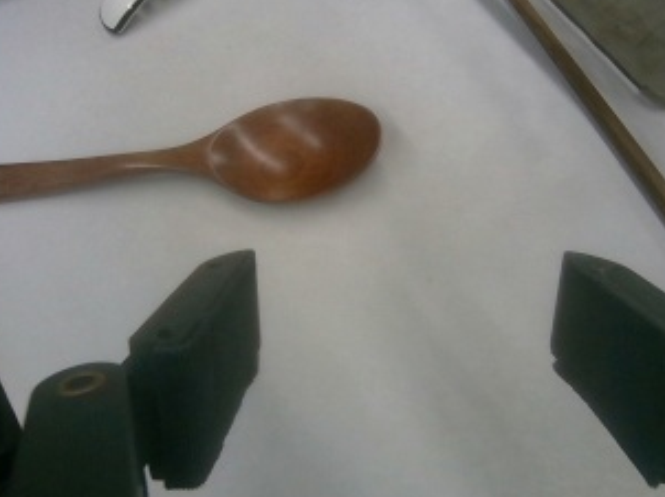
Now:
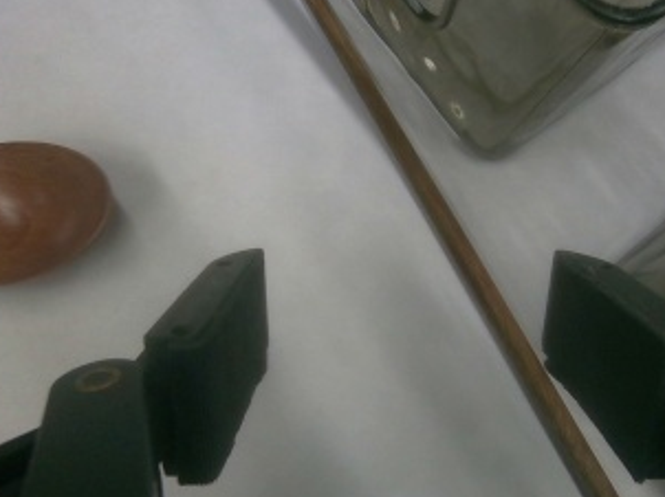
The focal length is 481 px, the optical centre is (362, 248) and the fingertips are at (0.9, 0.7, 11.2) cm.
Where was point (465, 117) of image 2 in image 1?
[644, 76]
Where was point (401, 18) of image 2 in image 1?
[586, 2]
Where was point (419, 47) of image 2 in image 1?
[601, 21]
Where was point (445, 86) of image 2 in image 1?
[626, 51]
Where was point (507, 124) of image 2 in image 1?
out of view
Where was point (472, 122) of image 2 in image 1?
[650, 79]
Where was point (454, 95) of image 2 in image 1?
[633, 58]
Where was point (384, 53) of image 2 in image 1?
[568, 32]
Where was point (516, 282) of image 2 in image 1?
out of view
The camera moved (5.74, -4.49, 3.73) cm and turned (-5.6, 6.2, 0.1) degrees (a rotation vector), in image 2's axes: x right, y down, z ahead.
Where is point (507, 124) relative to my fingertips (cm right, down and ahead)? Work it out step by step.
In image 1: out of view, so can't triangulate
Depth ≈ 12.9 cm
Right of the camera = (x - centre x) · depth / focal length = (507 - 362) · 12.9 / 481 = 3.9 cm
Down from the camera = (y - centre y) · depth / focal length = (124 - 248) · 12.9 / 481 = -3.3 cm
From the fingertips = (right, down, depth) - fingertips = (3.9, -3.3, 12.9) - (0.9, 0.7, 11.2) = (3.0, -4.0, 1.7) cm
Between the fingers? no
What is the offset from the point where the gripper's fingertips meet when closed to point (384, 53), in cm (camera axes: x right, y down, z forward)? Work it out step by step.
In image 1: (568, 32)
Lens distortion: small
With the camera's turn undone = (568, 32) rotated by (5.6, -6.2, -0.1) degrees = (517, -17)
Parallax in x = 517 - 384 = 133 px
Pixels from centre = 517 - 362 = 155 px
Depth = (focal length · move right - pixels from centre · move ahead) / parallax = (481 · 5.74 - 155 · 3.73) / 133 = (2760.94 - 578.15) / 133 = 2182.79 / 133 = 16.4 cm
Right of the camera = (x - centre x) · depth / focal length = (384 - 362) · 16.4 / 481 = 0.8 cm
Down from the camera = (y - centre y) · depth / focal length = (53 - 248) · 16.4 / 481 = -6.6 cm
From the fingertips = (right, down, depth) - fingertips = (0.8, -6.6, 16.4) - (0.9, 0.7, 11.2) = (-0.1, -7.3, 5.2) cm
Between the fingers? no
